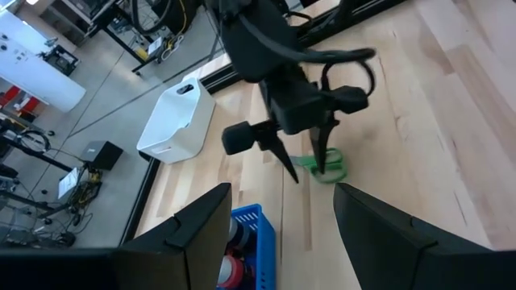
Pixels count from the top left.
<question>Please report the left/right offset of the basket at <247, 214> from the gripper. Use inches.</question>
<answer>left by 1.1 inches</answer>
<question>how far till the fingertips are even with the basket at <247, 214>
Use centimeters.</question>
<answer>20.7 centimeters</answer>
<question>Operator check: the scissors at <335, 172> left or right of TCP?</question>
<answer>right</answer>
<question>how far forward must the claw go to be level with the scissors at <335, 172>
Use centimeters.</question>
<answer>23.6 centimeters</answer>
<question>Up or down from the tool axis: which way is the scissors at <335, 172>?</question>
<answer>down</answer>
